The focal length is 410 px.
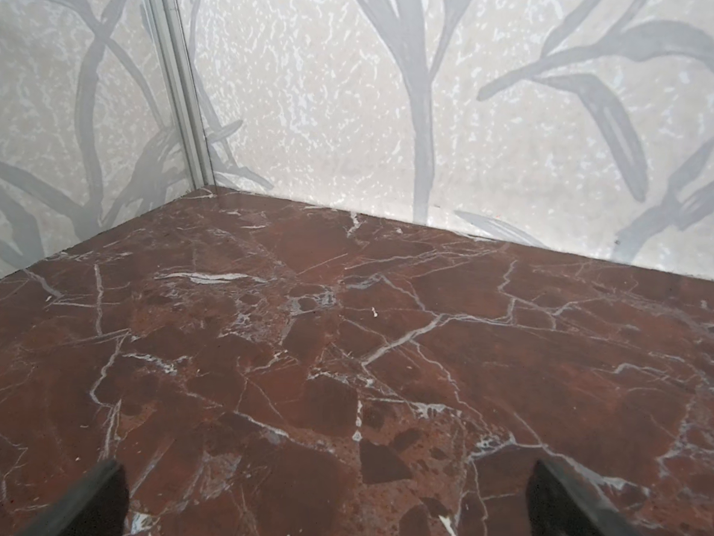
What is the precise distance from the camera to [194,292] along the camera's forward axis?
14.86 inches

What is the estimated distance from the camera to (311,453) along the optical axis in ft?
0.77

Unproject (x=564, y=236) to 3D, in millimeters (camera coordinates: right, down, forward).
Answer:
(208, -32, 434)

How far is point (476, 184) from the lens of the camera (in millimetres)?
457

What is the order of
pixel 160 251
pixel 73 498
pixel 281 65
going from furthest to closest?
1. pixel 281 65
2. pixel 160 251
3. pixel 73 498

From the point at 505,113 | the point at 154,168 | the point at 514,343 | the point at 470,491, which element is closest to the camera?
the point at 470,491

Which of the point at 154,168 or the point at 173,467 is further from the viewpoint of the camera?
the point at 154,168

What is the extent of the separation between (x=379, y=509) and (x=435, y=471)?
1.41 inches

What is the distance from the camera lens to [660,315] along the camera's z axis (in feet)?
1.05

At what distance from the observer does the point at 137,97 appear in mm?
567

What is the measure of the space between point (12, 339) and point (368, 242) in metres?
0.34

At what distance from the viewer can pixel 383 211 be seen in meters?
0.53

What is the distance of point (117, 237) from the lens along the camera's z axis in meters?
0.49

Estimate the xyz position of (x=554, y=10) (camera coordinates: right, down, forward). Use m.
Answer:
(0.169, -0.209, 0.357)

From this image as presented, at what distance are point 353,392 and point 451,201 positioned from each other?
0.28 metres

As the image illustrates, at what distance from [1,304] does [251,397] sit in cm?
30.9

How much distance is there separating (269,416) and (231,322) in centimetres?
10.5

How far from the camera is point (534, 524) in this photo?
0.320 feet

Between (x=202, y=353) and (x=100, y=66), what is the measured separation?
1.468 ft

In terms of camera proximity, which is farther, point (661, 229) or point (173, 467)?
point (661, 229)

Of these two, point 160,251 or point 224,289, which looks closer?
point 224,289

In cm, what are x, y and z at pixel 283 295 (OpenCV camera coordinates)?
(-6.9, 2.3, 36.7)

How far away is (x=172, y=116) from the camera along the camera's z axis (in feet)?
2.03
